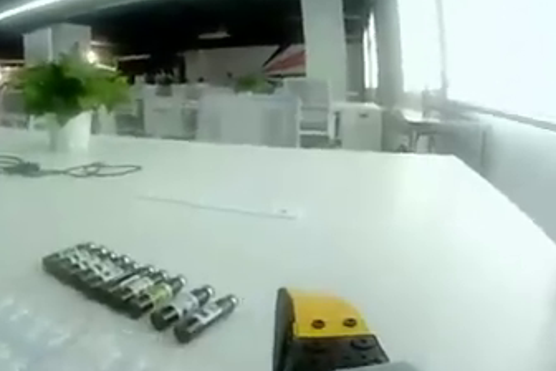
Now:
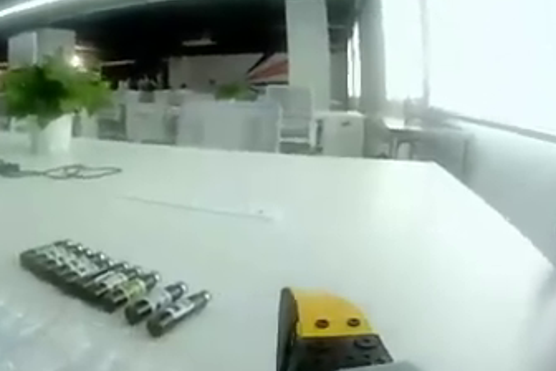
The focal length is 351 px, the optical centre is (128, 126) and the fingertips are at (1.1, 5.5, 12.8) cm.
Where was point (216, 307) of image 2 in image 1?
[243, 311]
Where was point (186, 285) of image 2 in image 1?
[212, 289]
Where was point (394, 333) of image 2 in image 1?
[413, 328]
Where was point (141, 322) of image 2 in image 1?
[168, 328]
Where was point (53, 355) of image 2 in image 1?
[82, 364]
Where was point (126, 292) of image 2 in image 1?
[152, 297]
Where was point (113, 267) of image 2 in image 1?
[138, 271]
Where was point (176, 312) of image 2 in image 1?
[203, 317]
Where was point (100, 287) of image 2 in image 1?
[125, 292]
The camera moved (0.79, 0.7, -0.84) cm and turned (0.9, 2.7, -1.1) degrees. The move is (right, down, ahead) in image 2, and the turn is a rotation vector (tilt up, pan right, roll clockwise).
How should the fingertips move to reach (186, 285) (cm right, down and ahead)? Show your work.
Same point in image 1: (212, 289)
Lens distortion: too large to triangulate
Depth by eye: about 31.2 cm
Right of the camera: about 5.5 cm
Down from the camera: about 15.4 cm
Offset = (right, down, depth) - fingertips = (5.5, 15.4, 31.2) - (1.1, 5.5, 12.8) = (4.4, 9.9, 18.4) cm
Between the fingers? no
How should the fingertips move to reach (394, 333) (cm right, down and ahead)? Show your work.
Same point in image 1: (413, 328)
Lens distortion: too large to triangulate
Depth by eye: about 19.0 cm
Right of the camera: about 22.2 cm
Down from the camera: about 17.3 cm
Offset = (right, down, depth) - fingertips = (22.2, 17.3, 19.0) - (1.1, 5.5, 12.8) = (21.1, 11.8, 6.2) cm
Between the fingers? no
